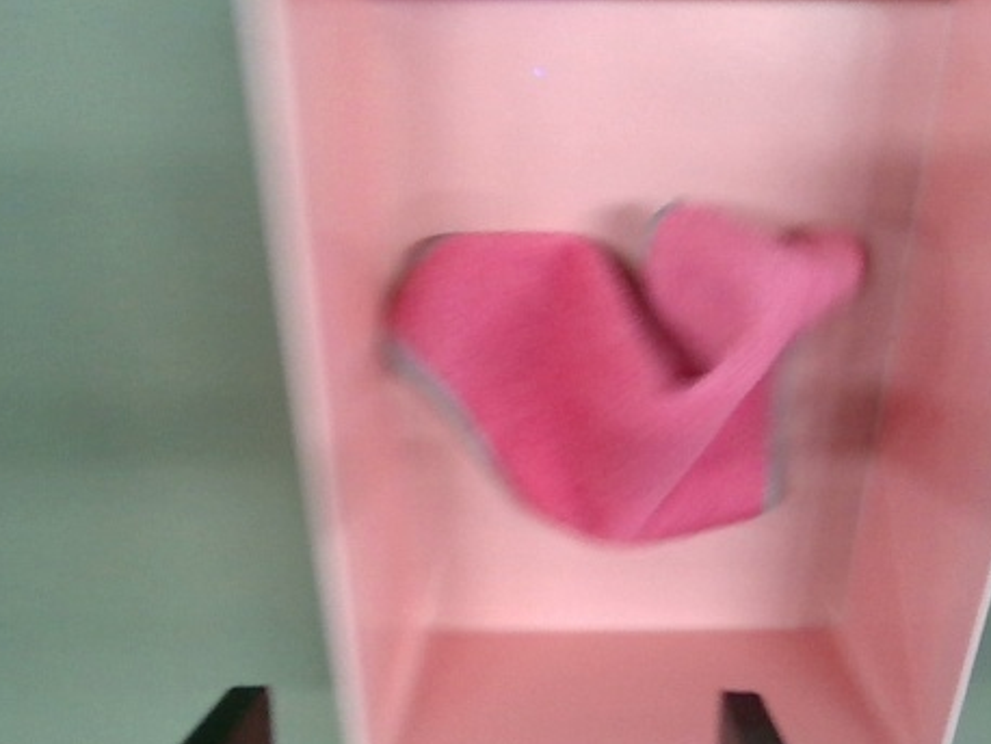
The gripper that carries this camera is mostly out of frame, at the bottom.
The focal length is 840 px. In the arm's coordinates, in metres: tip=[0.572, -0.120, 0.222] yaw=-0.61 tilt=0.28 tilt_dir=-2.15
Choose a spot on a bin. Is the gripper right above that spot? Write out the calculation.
Bin: at (381, 561)
Where the gripper would land: (523, 357)
Gap right in the picture ~ -0.063 m
Gap up in the picture ~ -0.078 m
Picture right, in the arm's axes = (cos(yaw), sin(yaw)) = (cos(-0.61), sin(-0.61)) = (0.820, -0.573)
Picture up, in the arm's axes = (-sin(yaw), cos(yaw)) = (0.573, 0.820)
Move = gap right * picture right + gap up * picture up = -0.063 * (0.820, -0.573) + (-0.078) * (0.573, 0.820) = (-0.096, -0.028) m
Target = tip + move = (0.572, -0.120) + (-0.096, -0.028) = (0.476, -0.148) m
Length of the move = sqrt((-0.096)**2 + (-0.028)**2) = 0.100 m
Lined up (within 0.02 m)? 0.100 >= 0.02, so no
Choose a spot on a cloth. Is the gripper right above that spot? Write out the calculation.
Cloth: at (619, 396)
Where the gripper would land: (523, 357)
Gap right in the picture ~ 0.040 m
Gap up in the picture ~ -0.012 m
Picture right, in the arm's axes = (cos(yaw), sin(yaw)) = (cos(-0.61), sin(-0.61)) = (0.820, -0.573)
Picture up, in the arm's axes = (-sin(yaw), cos(yaw)) = (0.573, 0.820)
Move = gap right * picture right + gap up * picture up = 0.040 * (0.820, -0.573) + (-0.012) * (0.573, 0.820) = (0.026, -0.033) m
Target = tip + move = (0.572, -0.120) + (0.026, -0.033) = (0.598, -0.153) m
Length of the move = sqrt(0.026**2 + (-0.033)**2) = 0.042 m
Lined up (within 0.02 m)? 0.042 >= 0.02, so no
